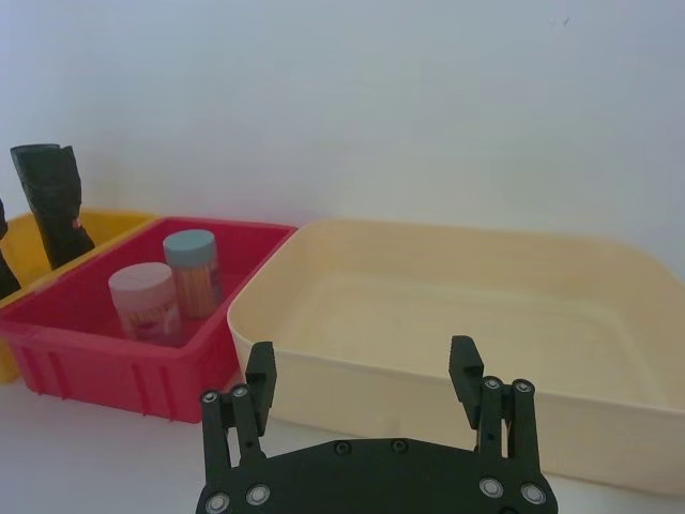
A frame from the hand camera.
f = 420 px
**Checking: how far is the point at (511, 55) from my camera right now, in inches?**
15.5 inches or so.

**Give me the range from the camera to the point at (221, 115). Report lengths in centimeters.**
Roughly 47.7 centimeters from the viewpoint.

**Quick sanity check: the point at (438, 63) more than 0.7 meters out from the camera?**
no

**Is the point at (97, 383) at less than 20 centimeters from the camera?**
no

